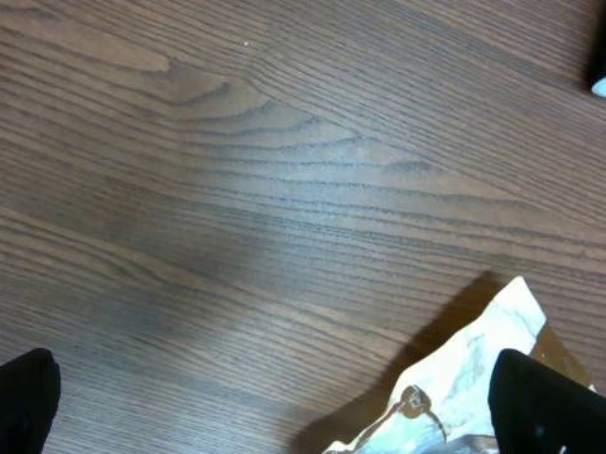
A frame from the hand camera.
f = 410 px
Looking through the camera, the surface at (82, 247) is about 0.250m away.
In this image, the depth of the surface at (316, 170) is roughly 0.275m.
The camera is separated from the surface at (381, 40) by 0.276m.
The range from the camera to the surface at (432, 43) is 0.283m.
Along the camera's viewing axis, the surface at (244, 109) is 0.262m out.
